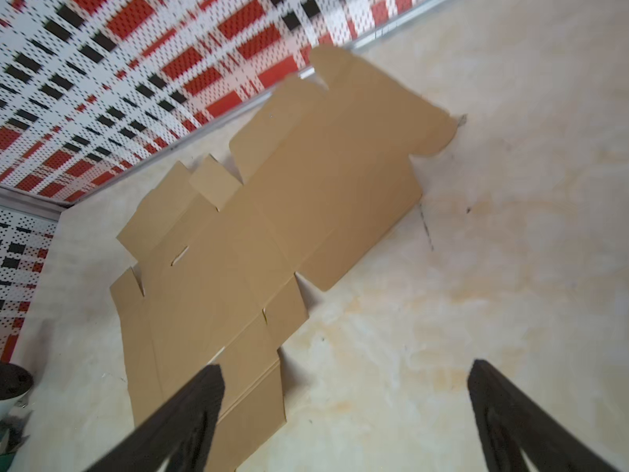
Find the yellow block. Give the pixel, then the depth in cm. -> No yellow block in view, so I can't say.
Give the pixel coordinates of the cardboard. -> x=272, y=228
